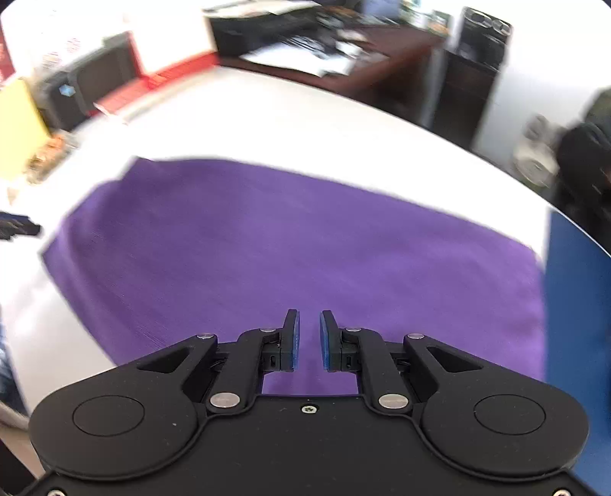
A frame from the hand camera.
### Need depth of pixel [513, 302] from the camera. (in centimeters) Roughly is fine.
25 centimeters

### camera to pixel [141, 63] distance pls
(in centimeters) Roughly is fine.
42 centimeters

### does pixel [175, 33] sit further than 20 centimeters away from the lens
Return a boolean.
true

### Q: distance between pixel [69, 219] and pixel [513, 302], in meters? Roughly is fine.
0.60 meters

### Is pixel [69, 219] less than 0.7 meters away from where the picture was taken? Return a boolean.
true

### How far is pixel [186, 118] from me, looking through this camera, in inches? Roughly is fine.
18 inches

